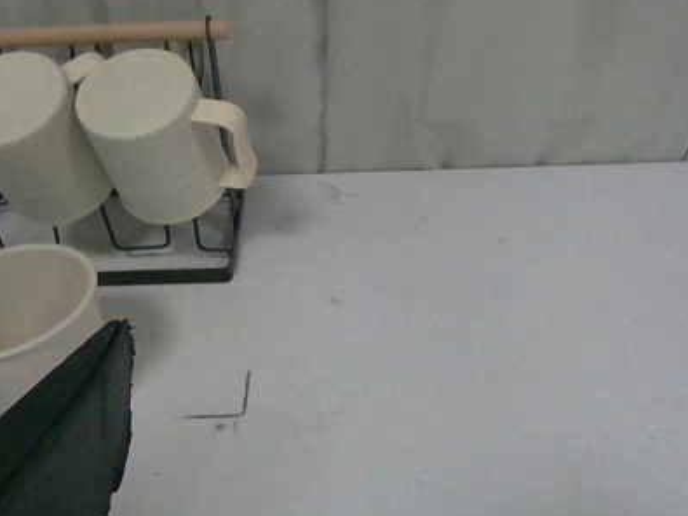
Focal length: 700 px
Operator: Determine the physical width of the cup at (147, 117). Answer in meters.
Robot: 0.080m
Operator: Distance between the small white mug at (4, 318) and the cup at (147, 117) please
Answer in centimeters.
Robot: 15.0cm
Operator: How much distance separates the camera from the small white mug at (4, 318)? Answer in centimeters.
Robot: 41.9cm
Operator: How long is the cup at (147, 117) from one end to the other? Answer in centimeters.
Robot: 11.6cm
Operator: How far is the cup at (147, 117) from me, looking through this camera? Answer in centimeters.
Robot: 41.3cm
